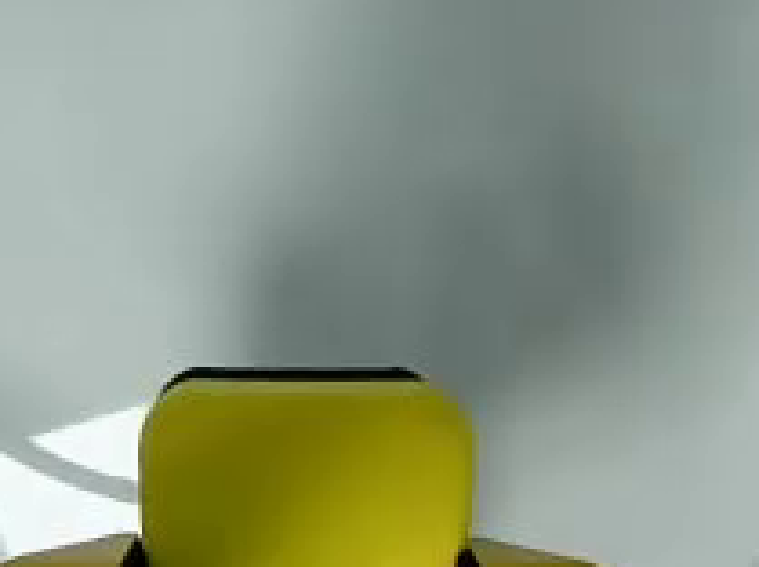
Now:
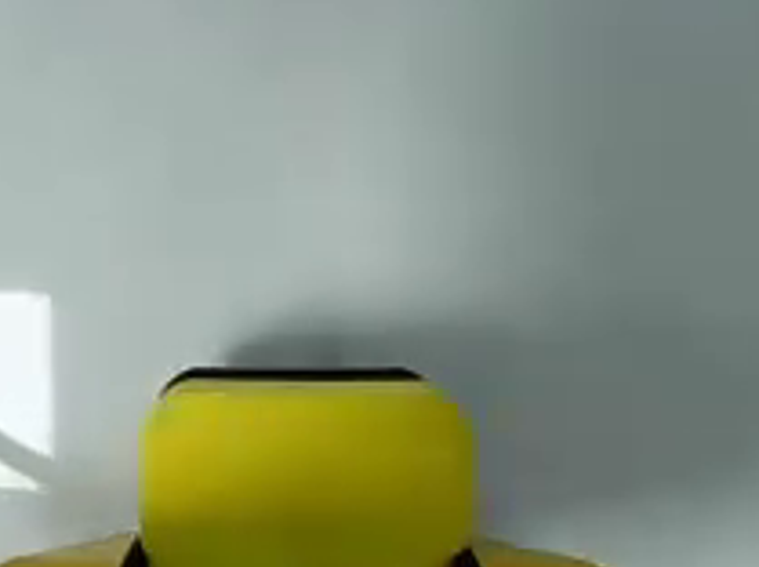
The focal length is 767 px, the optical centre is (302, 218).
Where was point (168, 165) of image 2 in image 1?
out of view
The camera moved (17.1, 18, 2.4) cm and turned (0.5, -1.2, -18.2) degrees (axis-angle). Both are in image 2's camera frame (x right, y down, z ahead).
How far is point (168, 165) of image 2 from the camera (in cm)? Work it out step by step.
In image 1: out of view, so can't triangulate
Estimated depth ≈ 15.0 cm
